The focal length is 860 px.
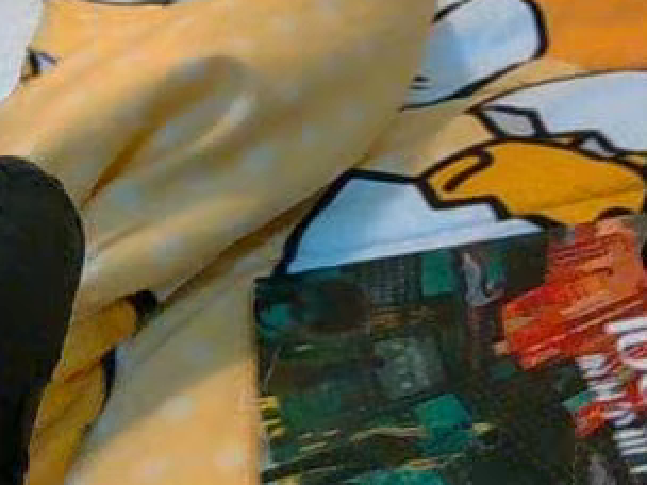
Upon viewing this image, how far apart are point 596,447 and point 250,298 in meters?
0.140

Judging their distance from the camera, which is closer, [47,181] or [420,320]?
[47,181]

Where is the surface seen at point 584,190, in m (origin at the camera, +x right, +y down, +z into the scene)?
(0.109, -0.022, 0.365)

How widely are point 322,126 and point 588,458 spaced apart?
159mm

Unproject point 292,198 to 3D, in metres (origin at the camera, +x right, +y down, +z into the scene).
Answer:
(-0.013, -0.018, 0.345)

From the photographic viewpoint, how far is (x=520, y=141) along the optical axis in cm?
39.6

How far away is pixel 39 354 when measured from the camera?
0.277ft

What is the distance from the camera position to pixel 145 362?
0.326m

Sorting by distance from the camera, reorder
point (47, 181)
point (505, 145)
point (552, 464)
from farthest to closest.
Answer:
1. point (505, 145)
2. point (552, 464)
3. point (47, 181)

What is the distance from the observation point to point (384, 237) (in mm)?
359

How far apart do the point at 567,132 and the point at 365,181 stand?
0.319 ft

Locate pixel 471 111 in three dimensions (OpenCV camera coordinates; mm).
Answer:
(72, -64, 419)

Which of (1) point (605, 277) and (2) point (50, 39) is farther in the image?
(2) point (50, 39)

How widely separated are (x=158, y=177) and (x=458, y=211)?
0.129 metres

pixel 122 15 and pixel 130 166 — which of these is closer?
pixel 130 166

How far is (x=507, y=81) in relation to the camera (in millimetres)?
440

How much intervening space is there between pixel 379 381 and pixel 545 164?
13.8cm

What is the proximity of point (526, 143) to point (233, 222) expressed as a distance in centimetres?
14.8

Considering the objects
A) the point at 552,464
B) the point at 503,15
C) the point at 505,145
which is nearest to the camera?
the point at 552,464

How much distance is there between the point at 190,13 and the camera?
34.7 centimetres

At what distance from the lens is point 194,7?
0.351m

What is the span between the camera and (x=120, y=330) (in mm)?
316

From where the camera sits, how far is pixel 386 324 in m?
0.323
